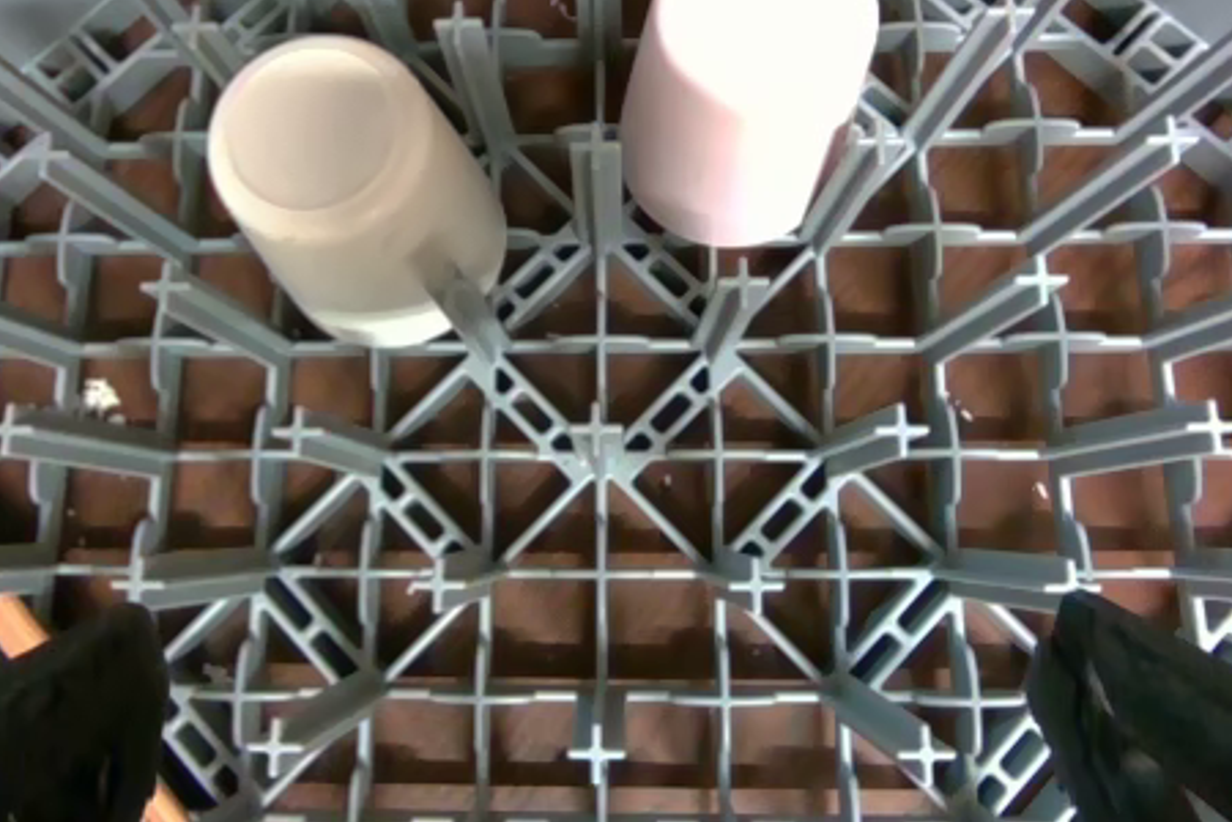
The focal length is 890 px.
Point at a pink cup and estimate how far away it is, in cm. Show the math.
Position in the image: (762, 28)
Edge pixels: (641, 47), (853, 110)
Span in pixels = √((853 - 641)² + (110 - 47)²) = 221 px
Actual span ≈ 5.8 cm
Distance = focal length · actual span / span in pixels = 890 · 5.8 / 221 = 23.4 cm
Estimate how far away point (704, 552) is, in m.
0.296
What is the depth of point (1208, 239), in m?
0.300
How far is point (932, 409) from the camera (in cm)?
29.4
